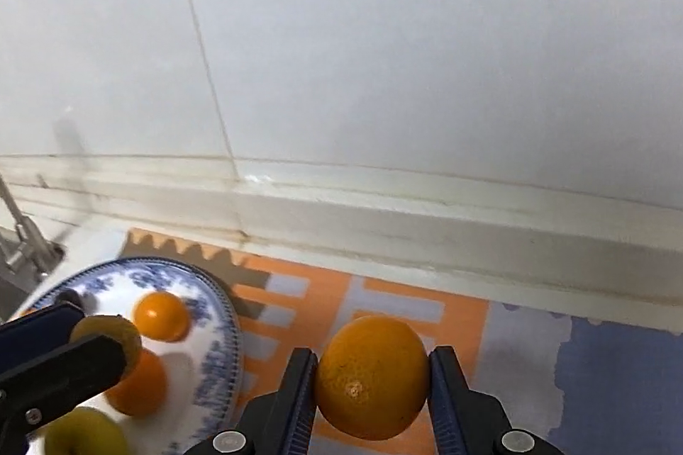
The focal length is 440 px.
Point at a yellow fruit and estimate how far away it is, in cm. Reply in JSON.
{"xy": [371, 382], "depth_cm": 10.2}
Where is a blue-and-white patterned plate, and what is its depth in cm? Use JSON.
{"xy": [206, 363], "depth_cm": 22.9}
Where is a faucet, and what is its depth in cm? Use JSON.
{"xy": [44, 257], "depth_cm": 34.3}
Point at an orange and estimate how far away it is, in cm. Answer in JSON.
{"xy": [162, 318], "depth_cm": 23.9}
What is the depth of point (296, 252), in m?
0.31
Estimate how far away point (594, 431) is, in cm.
18.2
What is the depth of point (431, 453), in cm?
18.8
